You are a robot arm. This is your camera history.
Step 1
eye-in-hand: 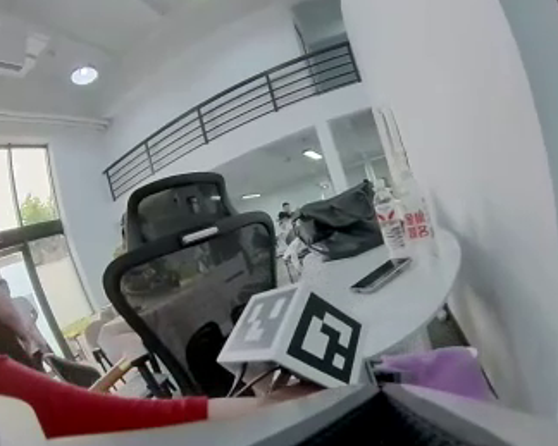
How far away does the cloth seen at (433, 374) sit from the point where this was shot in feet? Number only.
0.7
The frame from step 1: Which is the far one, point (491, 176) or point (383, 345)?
point (491, 176)
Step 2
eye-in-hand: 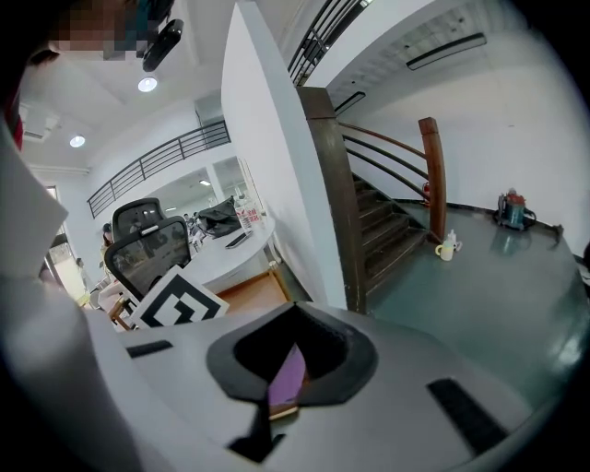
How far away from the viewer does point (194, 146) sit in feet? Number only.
9.8
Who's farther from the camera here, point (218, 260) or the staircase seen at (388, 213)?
staircase seen at (388, 213)
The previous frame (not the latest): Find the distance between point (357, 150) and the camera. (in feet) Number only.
13.5
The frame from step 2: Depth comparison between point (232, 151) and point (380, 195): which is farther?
point (232, 151)
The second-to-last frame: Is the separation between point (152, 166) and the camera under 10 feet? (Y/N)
N.
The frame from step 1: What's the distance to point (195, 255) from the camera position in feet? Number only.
2.3
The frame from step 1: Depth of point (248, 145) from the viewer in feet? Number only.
14.8
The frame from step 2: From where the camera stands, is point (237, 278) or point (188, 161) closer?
point (237, 278)
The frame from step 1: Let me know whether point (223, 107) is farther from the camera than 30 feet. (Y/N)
N.
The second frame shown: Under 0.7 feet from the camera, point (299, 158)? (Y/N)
N.
